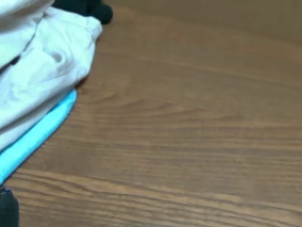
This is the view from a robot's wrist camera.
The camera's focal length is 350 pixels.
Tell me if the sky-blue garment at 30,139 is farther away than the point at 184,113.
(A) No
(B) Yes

(A)

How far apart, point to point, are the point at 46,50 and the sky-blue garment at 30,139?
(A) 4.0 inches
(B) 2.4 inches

(A)

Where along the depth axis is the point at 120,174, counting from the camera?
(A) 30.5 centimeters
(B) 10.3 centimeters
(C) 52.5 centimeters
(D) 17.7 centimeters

(A)

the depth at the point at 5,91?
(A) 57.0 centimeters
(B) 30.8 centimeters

(B)

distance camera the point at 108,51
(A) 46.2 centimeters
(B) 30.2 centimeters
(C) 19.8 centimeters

(A)

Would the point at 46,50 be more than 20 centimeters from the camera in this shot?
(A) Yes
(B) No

(A)

